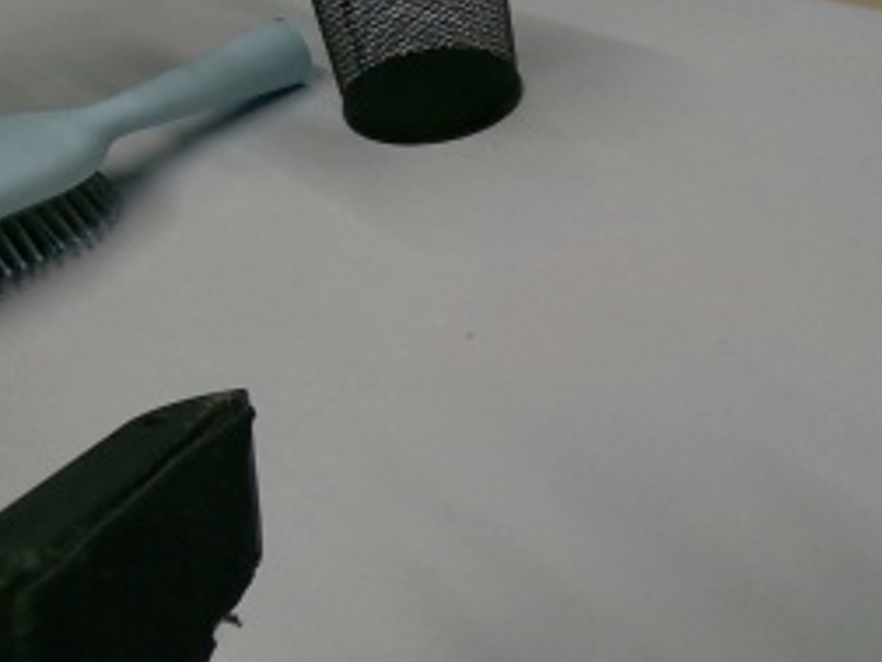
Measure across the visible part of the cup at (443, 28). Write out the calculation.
True span ≈ 7.5 cm
Edge pixels: (328, 45), (508, 19)
Apparent span = √((508 − 328)² + (45 − 19)²) = 182 px
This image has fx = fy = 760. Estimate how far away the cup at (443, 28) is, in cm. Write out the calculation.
Distance from the camera = focal length × true span ÷ apparent span = 760 × 7.5 ÷ 182 = 31.3 cm
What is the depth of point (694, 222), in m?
0.27
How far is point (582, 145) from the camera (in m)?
0.31
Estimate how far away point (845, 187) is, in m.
0.27
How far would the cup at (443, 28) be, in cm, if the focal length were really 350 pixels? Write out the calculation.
Distance from the camera = focal length × true span ÷ apparent span = 350 × 7.5 ÷ 182 = 14.4 cm
